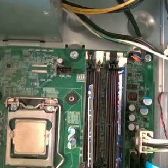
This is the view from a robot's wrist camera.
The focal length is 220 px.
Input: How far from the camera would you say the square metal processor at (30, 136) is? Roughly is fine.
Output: 21 centimetres
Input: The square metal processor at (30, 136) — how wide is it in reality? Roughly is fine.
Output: 3 centimetres
